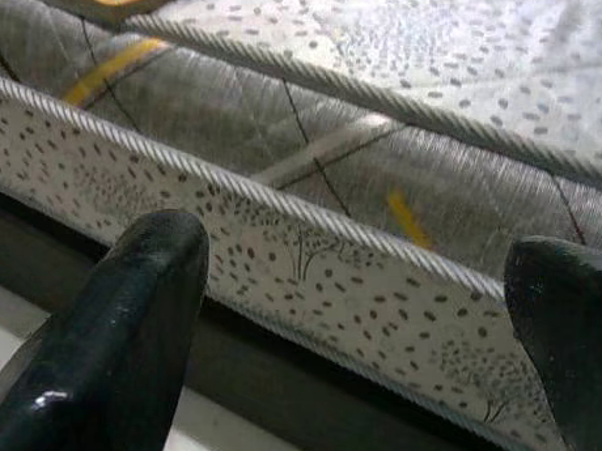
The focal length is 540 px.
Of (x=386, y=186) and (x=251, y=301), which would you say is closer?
(x=386, y=186)

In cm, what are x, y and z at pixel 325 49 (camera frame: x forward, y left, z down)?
(31.1, -1.4, -10.4)

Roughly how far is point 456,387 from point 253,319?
0.532ft

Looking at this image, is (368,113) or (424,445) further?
(424,445)

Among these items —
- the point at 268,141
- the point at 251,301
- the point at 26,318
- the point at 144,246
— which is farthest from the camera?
the point at 26,318

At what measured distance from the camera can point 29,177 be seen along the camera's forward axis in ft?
1.45

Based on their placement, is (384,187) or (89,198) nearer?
(384,187)

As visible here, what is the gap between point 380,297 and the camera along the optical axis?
31.9 cm

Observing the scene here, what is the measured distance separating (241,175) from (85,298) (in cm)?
25.3

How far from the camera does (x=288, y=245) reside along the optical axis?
33.1cm

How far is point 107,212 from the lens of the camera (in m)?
0.41

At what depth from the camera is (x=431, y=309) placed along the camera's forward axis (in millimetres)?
304

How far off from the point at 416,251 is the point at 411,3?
189 mm

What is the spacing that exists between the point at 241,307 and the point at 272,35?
20.6cm

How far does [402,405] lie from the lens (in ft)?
1.29

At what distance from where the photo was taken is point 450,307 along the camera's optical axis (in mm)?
294

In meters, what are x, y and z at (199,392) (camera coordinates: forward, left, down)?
(0.582, 0.109, 0.180)

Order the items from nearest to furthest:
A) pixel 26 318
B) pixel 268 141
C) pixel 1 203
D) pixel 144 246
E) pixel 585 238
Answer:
pixel 144 246
pixel 585 238
pixel 268 141
pixel 1 203
pixel 26 318

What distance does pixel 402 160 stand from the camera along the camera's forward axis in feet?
0.88

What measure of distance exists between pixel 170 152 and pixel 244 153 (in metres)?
0.05

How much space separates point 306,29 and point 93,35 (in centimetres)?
13.1

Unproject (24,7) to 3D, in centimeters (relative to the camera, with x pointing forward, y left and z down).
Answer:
(34.7, 17.8, -14.1)

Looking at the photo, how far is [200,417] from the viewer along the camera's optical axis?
0.57m
